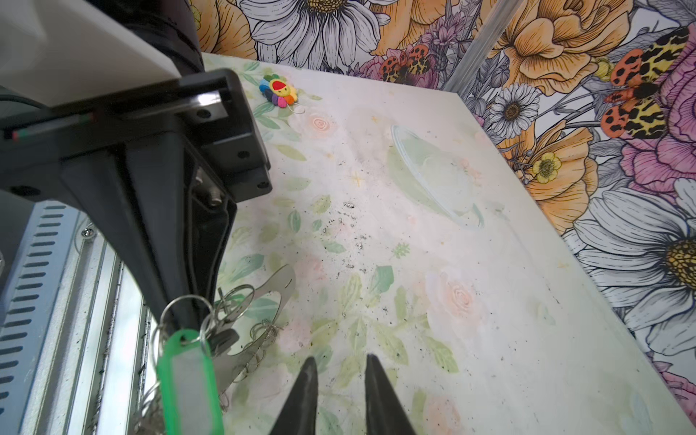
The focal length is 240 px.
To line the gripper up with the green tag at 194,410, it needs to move 5.3 centimeters left.
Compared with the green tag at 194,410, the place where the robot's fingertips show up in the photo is higher.
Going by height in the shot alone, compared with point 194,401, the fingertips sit higher.
